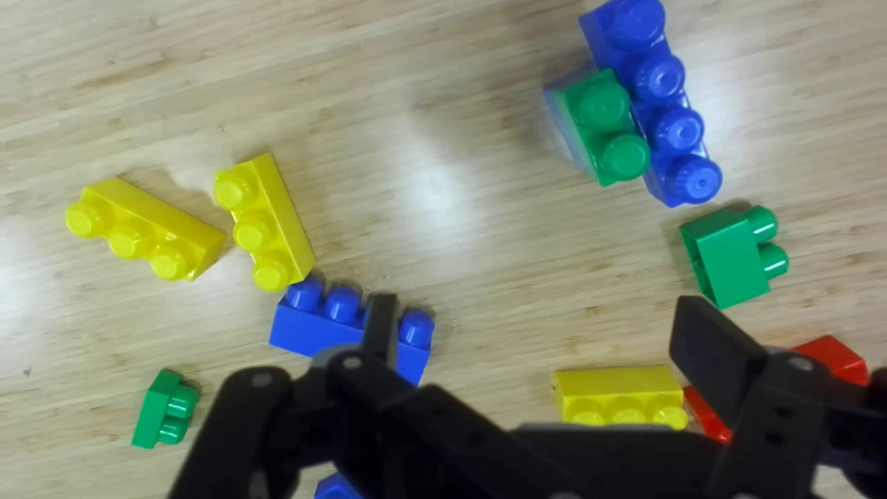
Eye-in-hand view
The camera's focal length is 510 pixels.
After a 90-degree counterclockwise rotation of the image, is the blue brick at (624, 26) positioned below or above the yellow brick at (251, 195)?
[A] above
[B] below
[A] above
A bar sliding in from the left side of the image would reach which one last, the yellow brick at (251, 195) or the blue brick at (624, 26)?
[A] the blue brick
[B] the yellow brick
[A] the blue brick
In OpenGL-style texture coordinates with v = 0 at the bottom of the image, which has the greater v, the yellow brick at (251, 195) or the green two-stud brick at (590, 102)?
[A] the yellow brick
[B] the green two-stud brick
[B] the green two-stud brick
